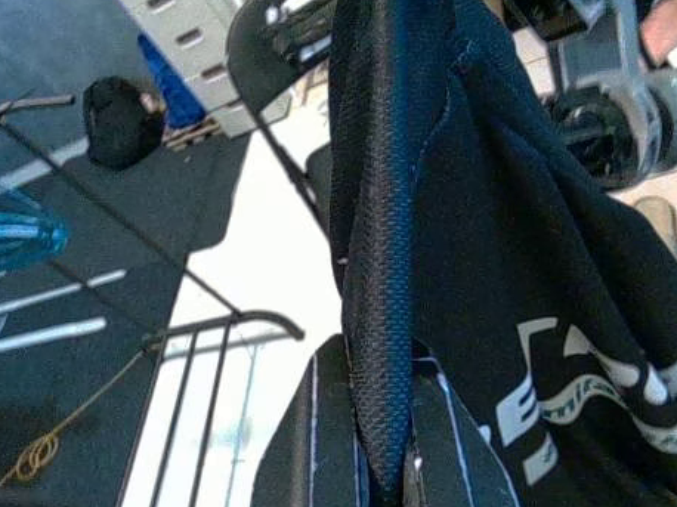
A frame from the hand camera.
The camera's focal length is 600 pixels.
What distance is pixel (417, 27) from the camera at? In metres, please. about 0.114 m
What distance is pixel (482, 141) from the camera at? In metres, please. about 0.148 m
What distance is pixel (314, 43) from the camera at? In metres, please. about 1.090 m
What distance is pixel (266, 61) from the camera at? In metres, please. about 1.111 m
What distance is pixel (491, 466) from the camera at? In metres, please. about 0.071 m
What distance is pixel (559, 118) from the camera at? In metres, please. about 0.339 m
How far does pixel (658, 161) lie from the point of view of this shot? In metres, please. about 0.344 m
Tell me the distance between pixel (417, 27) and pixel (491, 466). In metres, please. about 0.081 m
